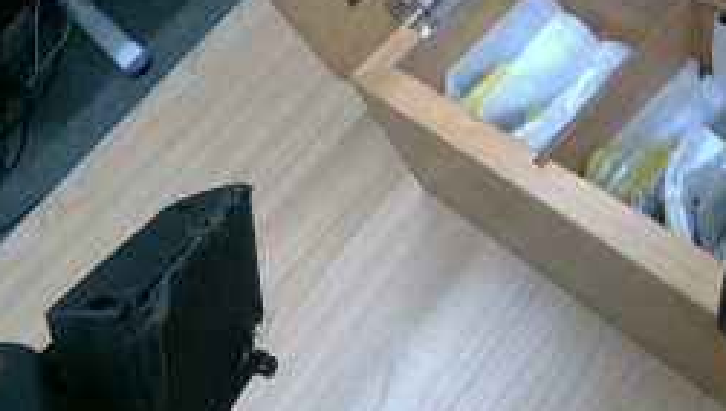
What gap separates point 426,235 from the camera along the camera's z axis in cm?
26.4

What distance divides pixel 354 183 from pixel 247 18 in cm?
15.6

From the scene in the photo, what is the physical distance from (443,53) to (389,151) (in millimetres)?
78

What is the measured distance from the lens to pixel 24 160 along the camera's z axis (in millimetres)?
1644

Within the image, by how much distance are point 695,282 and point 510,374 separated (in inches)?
3.79

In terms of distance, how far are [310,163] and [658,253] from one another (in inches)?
7.73

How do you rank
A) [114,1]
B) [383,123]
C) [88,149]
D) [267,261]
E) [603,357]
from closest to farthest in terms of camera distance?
1. [603,357]
2. [383,123]
3. [267,261]
4. [88,149]
5. [114,1]

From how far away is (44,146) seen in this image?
1642 mm

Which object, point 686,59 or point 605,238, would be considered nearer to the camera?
point 605,238

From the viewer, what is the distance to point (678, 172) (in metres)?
0.160

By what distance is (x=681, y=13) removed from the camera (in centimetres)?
17.7

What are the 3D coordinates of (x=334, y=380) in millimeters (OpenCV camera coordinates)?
(-11, 70, 249)

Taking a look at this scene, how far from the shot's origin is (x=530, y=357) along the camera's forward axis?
0.219 meters

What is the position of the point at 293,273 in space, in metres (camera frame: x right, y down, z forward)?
(-0.030, 0.031, 0.284)

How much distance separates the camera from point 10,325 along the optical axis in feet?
1.134

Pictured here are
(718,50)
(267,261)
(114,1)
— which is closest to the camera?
(718,50)

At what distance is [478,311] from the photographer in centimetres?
23.6

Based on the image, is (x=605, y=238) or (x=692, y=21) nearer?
(x=605, y=238)

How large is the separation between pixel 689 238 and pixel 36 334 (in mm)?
311

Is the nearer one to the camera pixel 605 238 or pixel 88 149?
pixel 605 238

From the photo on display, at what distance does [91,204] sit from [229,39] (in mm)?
123

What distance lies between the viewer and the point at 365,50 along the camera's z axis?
0.729 ft

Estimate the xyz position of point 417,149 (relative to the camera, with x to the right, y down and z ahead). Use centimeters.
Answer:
(2.0, -2.0, 22.6)
